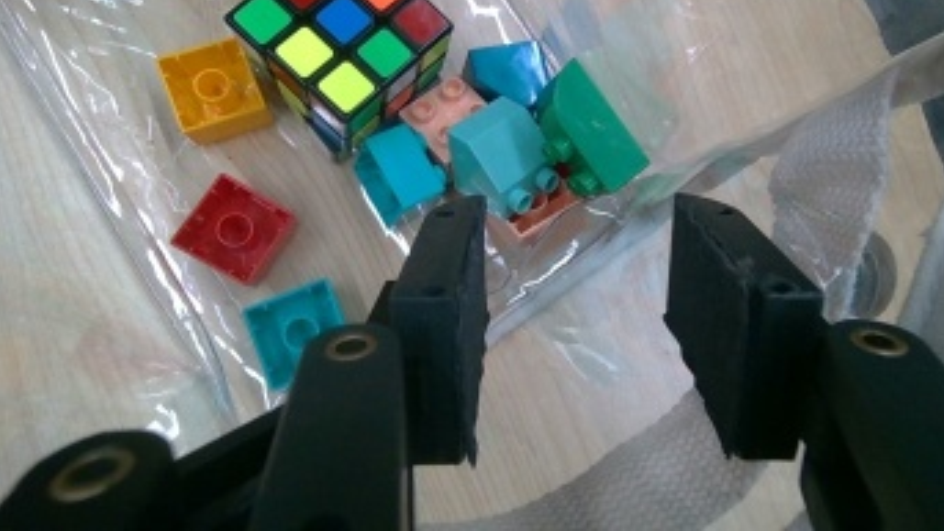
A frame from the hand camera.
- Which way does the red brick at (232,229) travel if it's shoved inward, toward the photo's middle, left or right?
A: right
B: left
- A
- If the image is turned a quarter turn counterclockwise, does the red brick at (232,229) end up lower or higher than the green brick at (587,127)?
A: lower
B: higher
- A
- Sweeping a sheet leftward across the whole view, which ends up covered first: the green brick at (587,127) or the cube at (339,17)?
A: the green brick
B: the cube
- A
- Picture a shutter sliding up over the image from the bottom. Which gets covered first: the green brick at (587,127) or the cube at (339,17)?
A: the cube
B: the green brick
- B
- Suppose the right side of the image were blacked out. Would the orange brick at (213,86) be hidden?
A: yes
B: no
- B
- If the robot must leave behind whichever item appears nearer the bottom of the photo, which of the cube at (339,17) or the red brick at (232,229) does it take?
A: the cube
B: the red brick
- A
